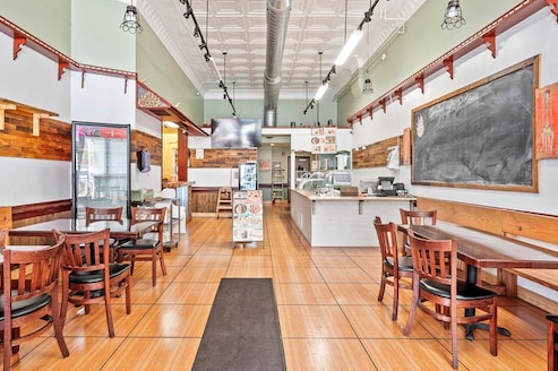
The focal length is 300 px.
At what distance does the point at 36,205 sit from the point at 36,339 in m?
2.18

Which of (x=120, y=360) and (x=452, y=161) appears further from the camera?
(x=452, y=161)

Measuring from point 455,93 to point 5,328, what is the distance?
599 centimetres

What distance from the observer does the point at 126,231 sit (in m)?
3.24

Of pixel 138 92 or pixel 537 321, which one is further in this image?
pixel 138 92

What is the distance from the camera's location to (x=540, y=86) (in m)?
3.42

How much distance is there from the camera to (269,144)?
45.6ft

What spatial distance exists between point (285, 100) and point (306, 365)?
473 inches

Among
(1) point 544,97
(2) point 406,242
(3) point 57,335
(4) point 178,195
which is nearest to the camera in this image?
(3) point 57,335

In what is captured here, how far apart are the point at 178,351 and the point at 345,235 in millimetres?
4268

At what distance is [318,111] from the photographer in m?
13.2

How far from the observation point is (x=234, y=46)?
8.51 metres

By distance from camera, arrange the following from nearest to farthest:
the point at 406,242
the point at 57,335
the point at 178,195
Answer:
the point at 57,335 < the point at 406,242 < the point at 178,195

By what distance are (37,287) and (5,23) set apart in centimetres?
328

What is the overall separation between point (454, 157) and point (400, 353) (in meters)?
3.42

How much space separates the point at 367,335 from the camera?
9.67ft

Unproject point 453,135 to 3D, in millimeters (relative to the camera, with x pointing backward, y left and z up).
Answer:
(-5001, -2750, 815)

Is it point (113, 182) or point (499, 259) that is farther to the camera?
point (113, 182)

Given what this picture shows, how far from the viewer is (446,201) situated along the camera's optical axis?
5092 mm

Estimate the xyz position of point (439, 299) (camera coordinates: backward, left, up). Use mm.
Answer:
(-2630, -1311, -930)

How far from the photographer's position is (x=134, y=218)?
4423 millimetres

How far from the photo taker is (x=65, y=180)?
186 inches

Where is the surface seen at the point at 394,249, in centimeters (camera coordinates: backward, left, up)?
(-321, -116, -65)
